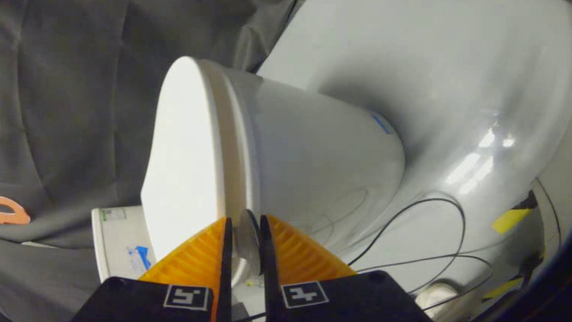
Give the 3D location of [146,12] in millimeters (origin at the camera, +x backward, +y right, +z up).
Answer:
(-544, -441, 541)

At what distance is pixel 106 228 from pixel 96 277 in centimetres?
98.6

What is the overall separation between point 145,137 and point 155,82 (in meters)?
0.298

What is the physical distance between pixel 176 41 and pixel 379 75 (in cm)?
68.5

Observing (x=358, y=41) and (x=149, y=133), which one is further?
(x=149, y=133)

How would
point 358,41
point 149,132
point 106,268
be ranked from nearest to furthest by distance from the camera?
1. point 106,268
2. point 358,41
3. point 149,132

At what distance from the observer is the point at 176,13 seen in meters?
0.596

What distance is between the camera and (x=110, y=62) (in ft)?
1.988

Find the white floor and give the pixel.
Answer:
(459, 66)

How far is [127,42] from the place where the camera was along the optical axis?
59.3cm

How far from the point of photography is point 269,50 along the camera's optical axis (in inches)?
33.42

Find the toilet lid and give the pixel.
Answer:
(179,149)

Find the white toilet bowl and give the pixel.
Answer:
(316, 156)

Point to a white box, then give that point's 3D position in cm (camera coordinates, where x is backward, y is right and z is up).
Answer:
(119,239), at (-45.8, -38.3, -24.3)

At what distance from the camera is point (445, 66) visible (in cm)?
35.5

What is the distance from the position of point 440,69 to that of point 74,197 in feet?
4.911

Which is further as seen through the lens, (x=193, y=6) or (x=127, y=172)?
(x=127, y=172)

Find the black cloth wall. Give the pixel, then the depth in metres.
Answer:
(96, 35), 0.502 metres

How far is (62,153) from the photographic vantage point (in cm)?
70.0

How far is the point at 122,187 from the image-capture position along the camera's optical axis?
1.030 m

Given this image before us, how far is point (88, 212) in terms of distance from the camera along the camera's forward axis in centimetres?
96.2

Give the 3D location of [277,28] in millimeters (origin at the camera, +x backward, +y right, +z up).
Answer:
(-772, -14, 554)
